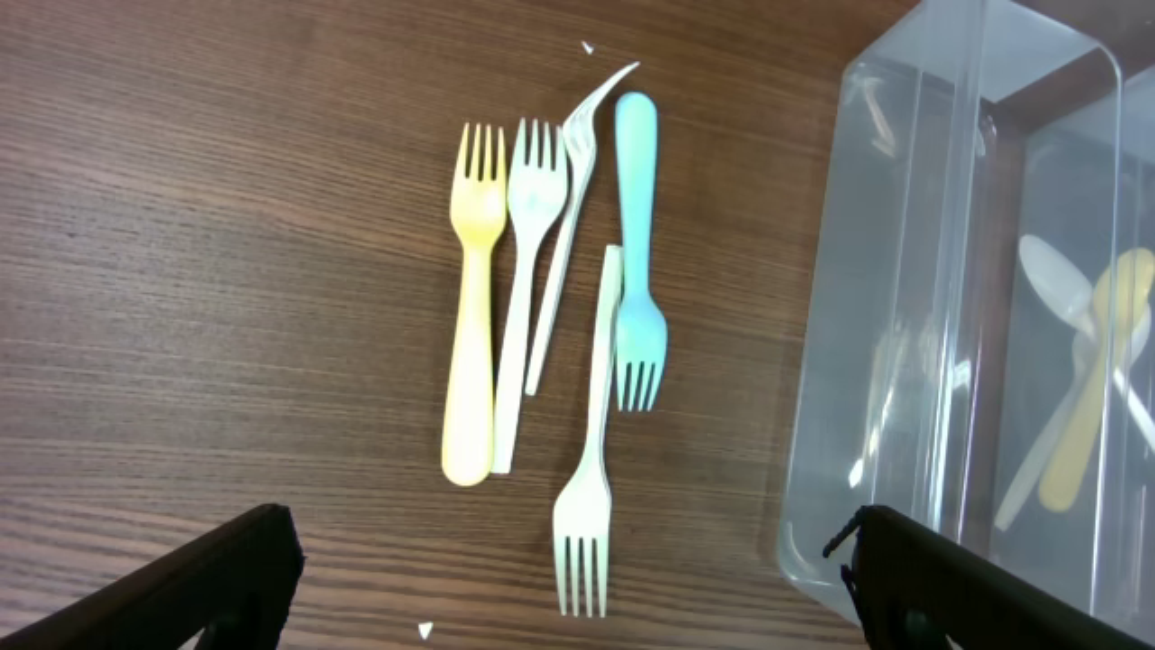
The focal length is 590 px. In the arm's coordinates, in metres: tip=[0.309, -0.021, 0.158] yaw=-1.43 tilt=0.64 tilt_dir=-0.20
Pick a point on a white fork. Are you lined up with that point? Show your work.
White fork: pixel (538, 179)
Going straight down, the gripper lands at: (483, 453)
Gap right in the image ≈ 0.021 m
Gap up in the image ≈ 0.123 m
Image right, in the arm's axes = (cos(yaw), sin(yaw)) = (cos(-1.43), sin(-1.43)) = (0.140, -0.990)
Image up, in the arm's axes = (-sin(yaw), cos(yaw)) = (0.990, 0.140)
Move = gap right * image right + gap up * image up = 0.021 * (0.140, -0.990) + 0.123 * (0.990, 0.140) = (0.125, -0.004) m
Target = tip + move = (0.309, -0.021) + (0.125, -0.004) = (0.434, -0.025) m
Distance to move = sqrt(0.125^2 + (-0.004)^2) = 0.125 m
Lined up (within 0.02 m)? 0.125 >= 0.02, so no
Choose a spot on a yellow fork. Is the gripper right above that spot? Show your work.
Yellow fork: pixel (479, 186)
Going straight down, the gripper lands at: (483, 453)
Gap right in the image ≈ -0.005 m
Gap up in the image ≈ 0.120 m
Image right, in the arm's axes = (cos(yaw), sin(yaw)) = (cos(-1.43), sin(-1.43)) = (0.140, -0.990)
Image up, in the arm's axes = (-sin(yaw), cos(yaw)) = (0.990, 0.140)
Move = gap right * image right + gap up * image up = -0.005 * (0.140, -0.990) + 0.120 * (0.990, 0.140) = (0.118, 0.022) m
Target = tip + move = (0.309, -0.021) + (0.118, 0.022) = (0.427, 0.001) m
Distance to move = sqrt(0.118^2 + 0.022^2) = 0.120 m
Lined up (within 0.02 m)? 0.120 >= 0.02, so no
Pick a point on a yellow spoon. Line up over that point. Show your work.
Yellow spoon: pixel (1060, 484)
Going straight down, the gripper lands at: (483, 453)
Gap right in the image ≈ 0.338 m
Gap up in the image ≈ -0.024 m
Image right, in the arm's axes = (cos(yaw), sin(yaw)) = (cos(-1.43), sin(-1.43)) = (0.140, -0.990)
Image up, in the arm's axes = (-sin(yaw), cos(yaw)) = (0.990, 0.140)
Move = gap right * image right + gap up * image up = 0.338 * (0.140, -0.990) + (-0.024) * (0.990, 0.140) = (0.024, -0.338) m
Target = tip + move = (0.309, -0.021) + (0.024, -0.338) = (0.333, -0.359) m
Distance to move = sqrt(0.024^2 + (-0.338)^2) = 0.339 m
Lined up already (within 0.02 m)? 0.339 >= 0.02, so no
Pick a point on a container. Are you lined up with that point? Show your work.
Container: pixel (993, 152)
Going straight down, the gripper lands at: (483, 453)
Gap right in the image ≈ 0.307 m
Gap up in the image ≈ 0.178 m
Image right, in the arm's axes = (cos(yaw), sin(yaw)) = (cos(-1.43), sin(-1.43)) = (0.140, -0.990)
Image up, in the arm's axes = (-sin(yaw), cos(yaw)) = (0.990, 0.140)
Move = gap right * image right + gap up * image up = 0.307 * (0.140, -0.990) + 0.178 * (0.990, 0.140) = (0.219, -0.279) m
Target = tip + move = (0.309, -0.021) + (0.219, -0.279) = (0.528, -0.300) m
Distance to move = sqrt(0.219^2 + (-0.279)^2) = 0.355 m
Lined up (within 0.02 m)? 0.355 >= 0.02, so no
